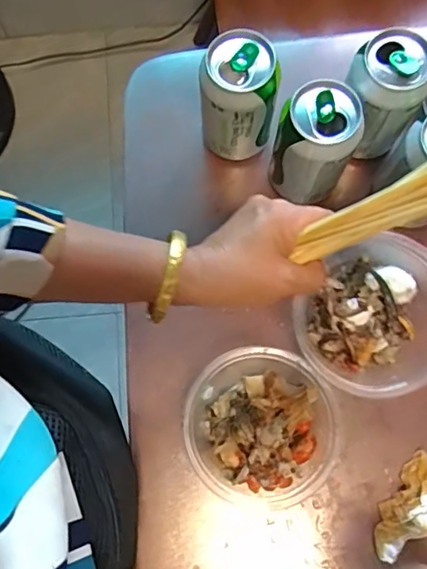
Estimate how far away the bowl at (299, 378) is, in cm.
45.0
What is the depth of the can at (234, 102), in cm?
47.3
